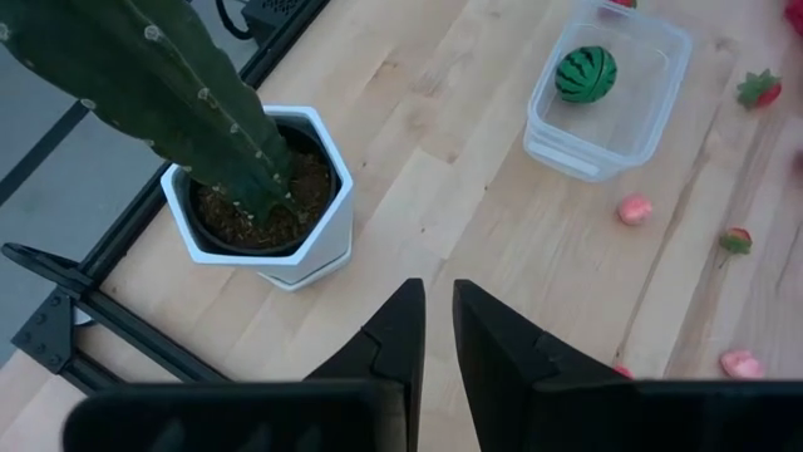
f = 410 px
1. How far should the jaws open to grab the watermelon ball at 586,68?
6.2 cm
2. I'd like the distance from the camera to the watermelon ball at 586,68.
44.0 cm
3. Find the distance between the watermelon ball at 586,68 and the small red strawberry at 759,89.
20.8 cm
